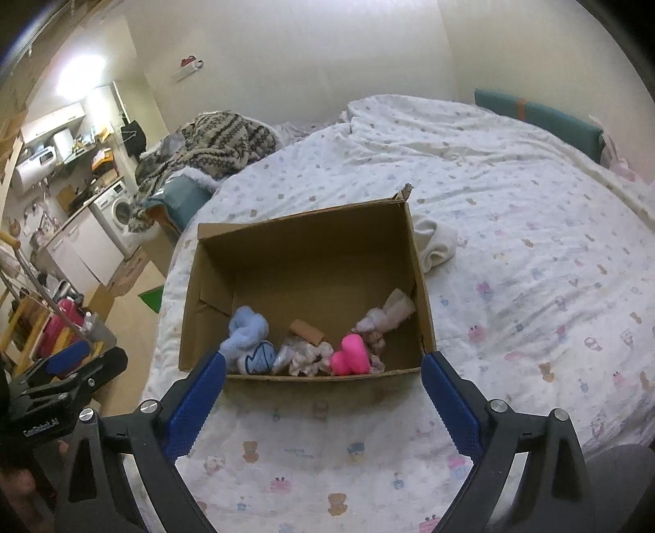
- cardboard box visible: yes
